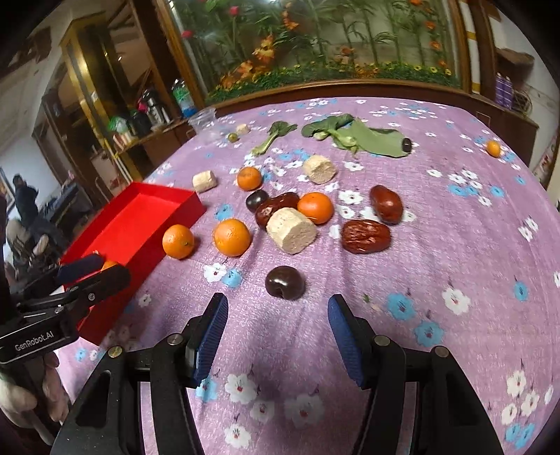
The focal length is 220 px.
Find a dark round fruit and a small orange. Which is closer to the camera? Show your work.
Dark round fruit: pixel (259, 196), depth ~ 23.1 cm
Small orange: pixel (315, 206), depth ~ 19.3 cm
Compare the depths: 19.3 < 23.1
Closer: small orange
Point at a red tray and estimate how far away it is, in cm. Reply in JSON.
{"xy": [127, 231], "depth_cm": 29.8}
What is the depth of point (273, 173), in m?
0.29
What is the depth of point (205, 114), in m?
0.45
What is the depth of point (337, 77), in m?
0.95
